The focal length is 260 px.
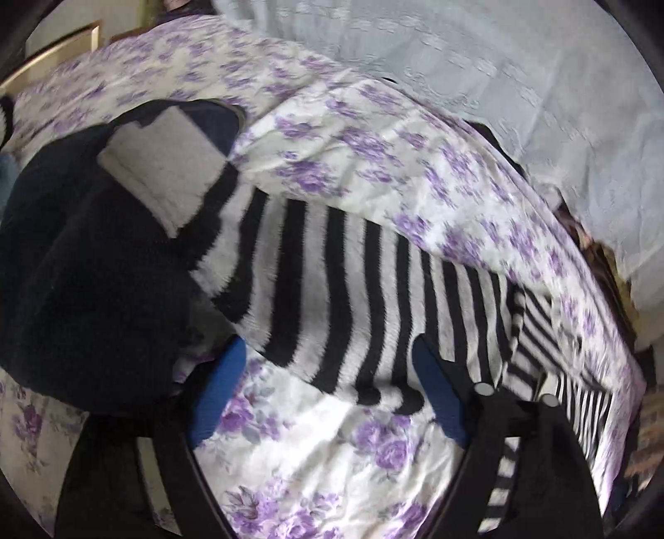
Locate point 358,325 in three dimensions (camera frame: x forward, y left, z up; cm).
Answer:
(13.1, -1.5, -2.8)

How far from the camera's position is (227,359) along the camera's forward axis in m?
0.088

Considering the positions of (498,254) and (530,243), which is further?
(530,243)

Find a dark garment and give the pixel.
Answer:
[83,269]

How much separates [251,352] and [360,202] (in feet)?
0.458

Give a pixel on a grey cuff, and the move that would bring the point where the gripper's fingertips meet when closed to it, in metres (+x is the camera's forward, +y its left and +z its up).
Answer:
(165, 170), offset (-0.041, 0.072, 0.080)

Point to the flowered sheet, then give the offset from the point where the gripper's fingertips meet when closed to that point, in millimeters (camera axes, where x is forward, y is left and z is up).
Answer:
[332,456], offset (-16, -2, -67)

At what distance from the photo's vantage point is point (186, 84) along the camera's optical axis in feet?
0.788

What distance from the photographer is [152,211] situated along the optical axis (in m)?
0.082

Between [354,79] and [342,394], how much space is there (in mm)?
451

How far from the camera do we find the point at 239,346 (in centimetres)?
10.2

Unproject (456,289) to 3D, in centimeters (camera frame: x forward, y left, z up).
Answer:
(19.7, -10.8, -1.4)

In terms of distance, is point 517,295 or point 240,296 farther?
point 517,295

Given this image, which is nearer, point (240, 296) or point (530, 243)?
point (240, 296)

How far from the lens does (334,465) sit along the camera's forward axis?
112 mm

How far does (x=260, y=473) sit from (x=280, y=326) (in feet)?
0.252

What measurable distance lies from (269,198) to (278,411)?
0.405 ft

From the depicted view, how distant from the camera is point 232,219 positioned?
0.392 ft

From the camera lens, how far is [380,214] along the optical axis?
200 millimetres

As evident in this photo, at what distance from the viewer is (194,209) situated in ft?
0.313
